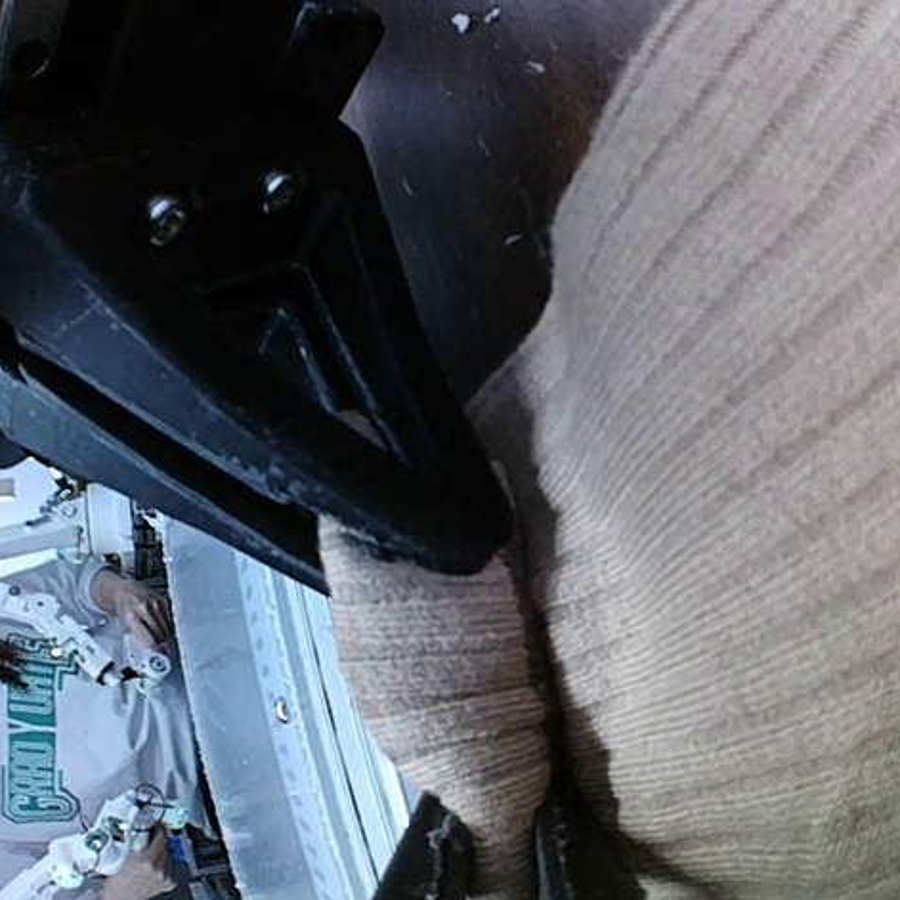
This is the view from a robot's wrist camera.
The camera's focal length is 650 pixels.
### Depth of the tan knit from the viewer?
Close to 5.9 cm.

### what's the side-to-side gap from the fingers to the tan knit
That's 2.7 cm to the right.

